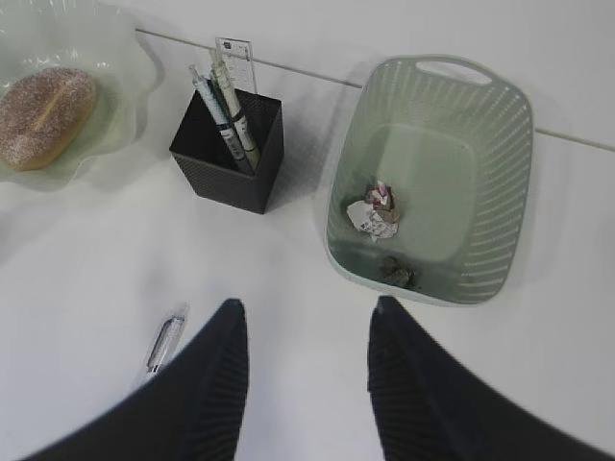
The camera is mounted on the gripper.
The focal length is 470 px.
Input: Suppose the pen seen at (227, 132) was the goal and the gripper had been traveling to the left as the camera sees it. Has it stopped short or overshot?
Output: stopped short
Input: Taking leftward in the camera view as positive, is the sideways position of the pen seen at (227, 132) minus that of the gripper negative or positive?
Output: positive
